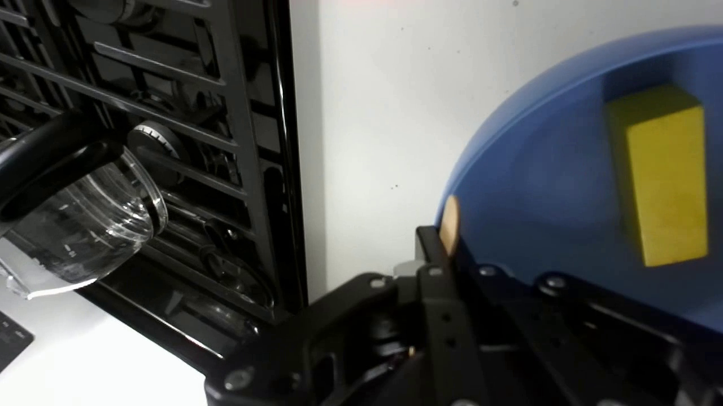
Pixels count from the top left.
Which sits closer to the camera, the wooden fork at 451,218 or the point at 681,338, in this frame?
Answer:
the point at 681,338
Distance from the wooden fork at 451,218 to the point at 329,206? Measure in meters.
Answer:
0.223 meters
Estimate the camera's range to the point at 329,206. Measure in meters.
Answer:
0.373 meters
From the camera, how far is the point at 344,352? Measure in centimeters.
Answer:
10.9 centimeters
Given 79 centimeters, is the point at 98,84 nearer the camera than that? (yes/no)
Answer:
yes
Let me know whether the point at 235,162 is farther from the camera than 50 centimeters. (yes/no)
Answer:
no
